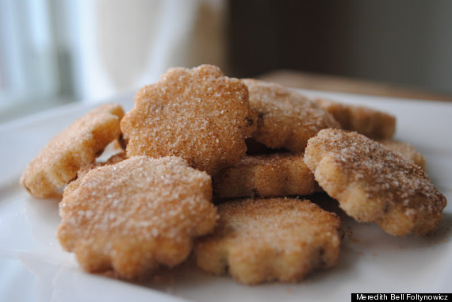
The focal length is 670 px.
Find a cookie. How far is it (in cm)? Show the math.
Position in the image: (136, 215)
Edges: (57, 235), (211, 196)
Size in pixels = √((211 - 57)² + (235 - 196)²) = 159 px
Real size ≈ 4.8 cm
Distance from the camera = focal length × real size / size in pixels = 670 × 4.8 / 159 = 20.2 cm
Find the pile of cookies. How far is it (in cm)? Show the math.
Position in the image: (227, 179)
Edges: (21, 182), (427, 176)
Size in pixels = √((427 - 21)² + (182 - 176)²) = 406 px
Real size ≈ 13.6 cm
Distance from the camera = focal length × real size / size in pixels = 670 × 13.6 / 406 = 22.4 cm
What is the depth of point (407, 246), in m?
0.22
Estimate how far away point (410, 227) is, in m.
0.21
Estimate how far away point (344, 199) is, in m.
0.21
